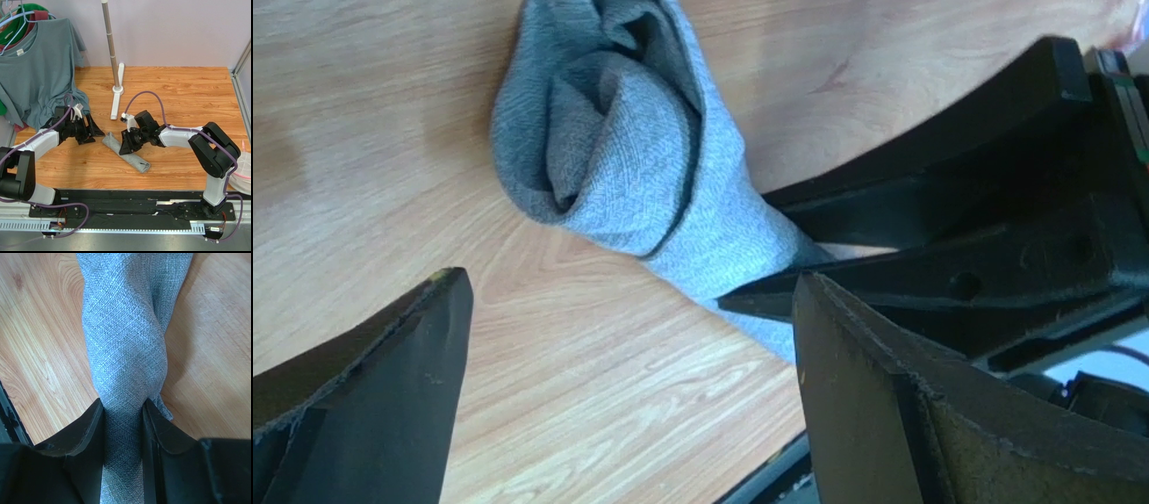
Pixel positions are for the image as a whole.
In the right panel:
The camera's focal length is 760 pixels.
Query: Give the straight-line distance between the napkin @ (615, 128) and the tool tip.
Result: ~5.0 centimeters
